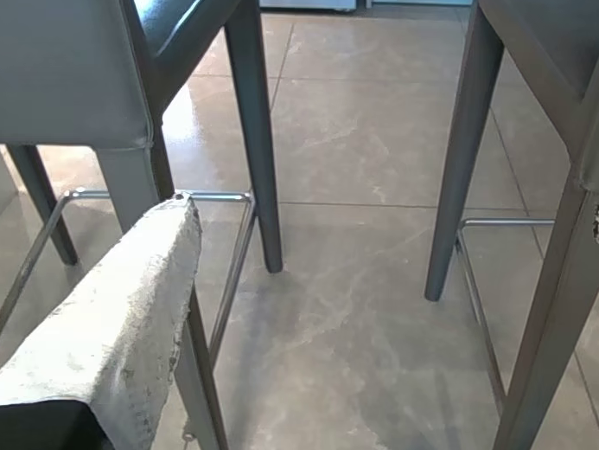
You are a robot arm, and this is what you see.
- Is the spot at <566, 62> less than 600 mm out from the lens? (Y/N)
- Y
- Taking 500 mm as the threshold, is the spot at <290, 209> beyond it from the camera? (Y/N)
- Y
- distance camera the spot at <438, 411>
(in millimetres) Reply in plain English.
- The distance between the camera and the spot at <438, 411> comes out to 806 mm.
